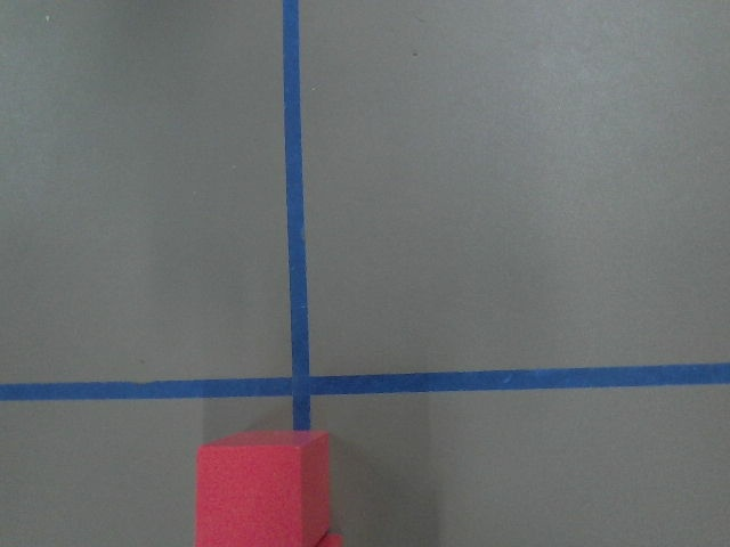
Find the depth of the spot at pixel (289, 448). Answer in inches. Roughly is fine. The spot at pixel (289, 448) sits about 9 in away.
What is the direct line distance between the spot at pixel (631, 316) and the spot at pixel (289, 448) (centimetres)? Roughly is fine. About 18 cm apart.
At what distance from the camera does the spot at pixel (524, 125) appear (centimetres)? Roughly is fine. Close to 29 cm.
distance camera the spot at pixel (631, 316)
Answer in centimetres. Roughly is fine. Somewhere near 27 cm.
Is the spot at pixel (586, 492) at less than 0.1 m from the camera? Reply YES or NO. NO
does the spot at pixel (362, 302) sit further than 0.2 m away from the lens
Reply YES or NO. YES
